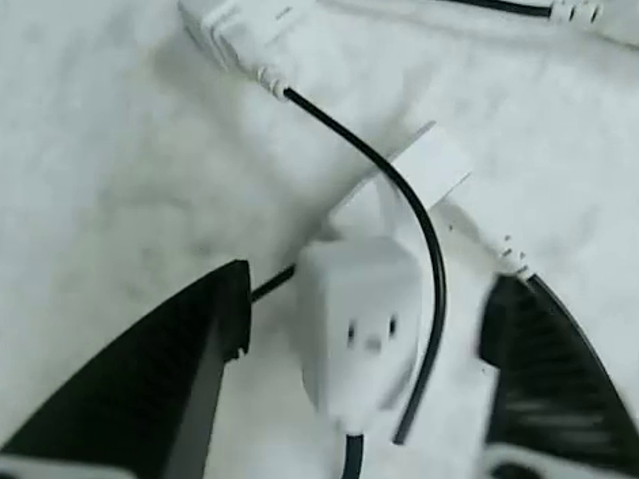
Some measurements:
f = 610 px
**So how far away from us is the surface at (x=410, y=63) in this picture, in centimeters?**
roughly 23.6 centimeters

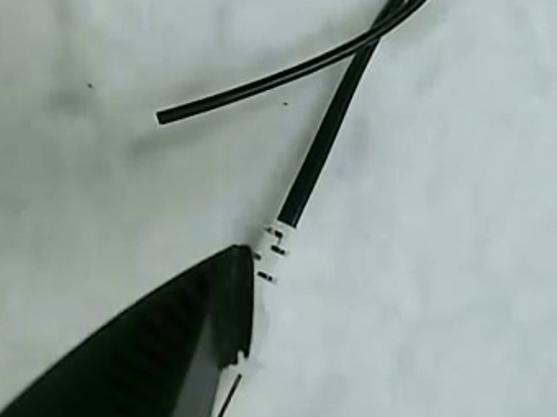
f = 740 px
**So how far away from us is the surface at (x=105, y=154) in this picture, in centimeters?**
roughly 19.5 centimeters

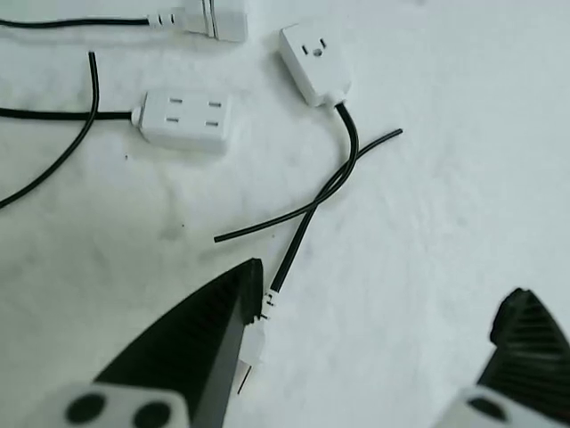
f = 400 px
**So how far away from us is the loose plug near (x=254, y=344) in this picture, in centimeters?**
roughly 21.1 centimeters

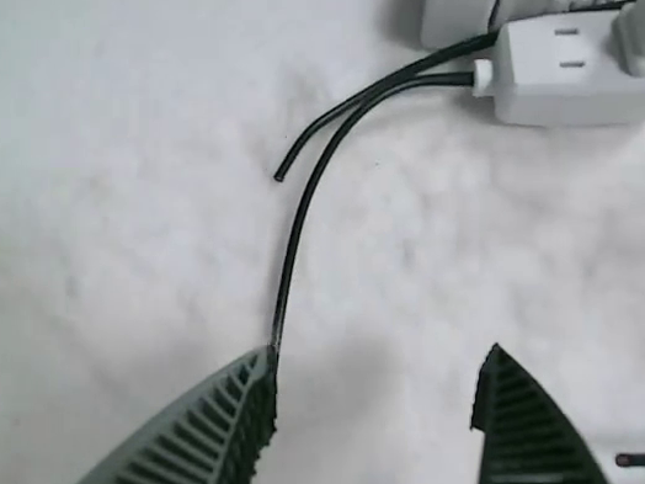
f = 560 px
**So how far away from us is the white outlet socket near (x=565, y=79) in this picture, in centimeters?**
roughly 15.0 centimeters

